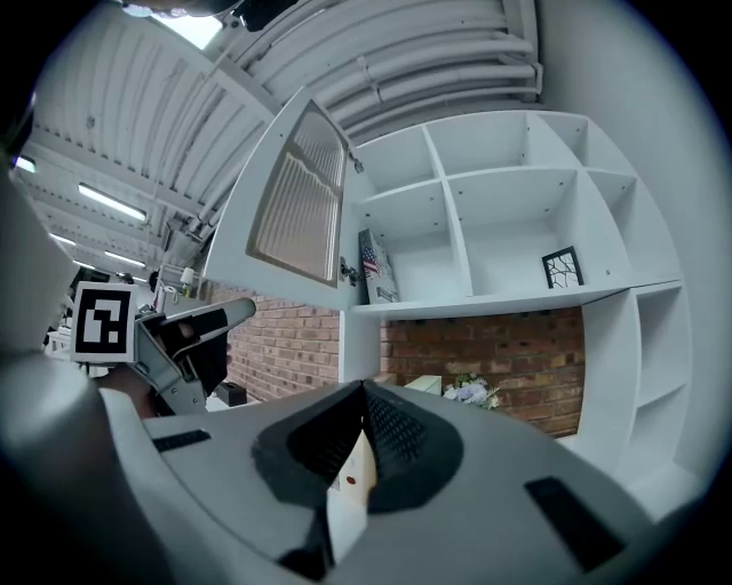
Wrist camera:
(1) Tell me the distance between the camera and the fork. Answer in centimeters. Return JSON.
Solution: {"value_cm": null}
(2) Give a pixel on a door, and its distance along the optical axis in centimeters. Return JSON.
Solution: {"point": [299, 207], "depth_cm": 30.1}
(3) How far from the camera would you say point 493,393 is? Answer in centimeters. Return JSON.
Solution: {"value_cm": 35.7}
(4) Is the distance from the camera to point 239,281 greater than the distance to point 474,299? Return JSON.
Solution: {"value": false}
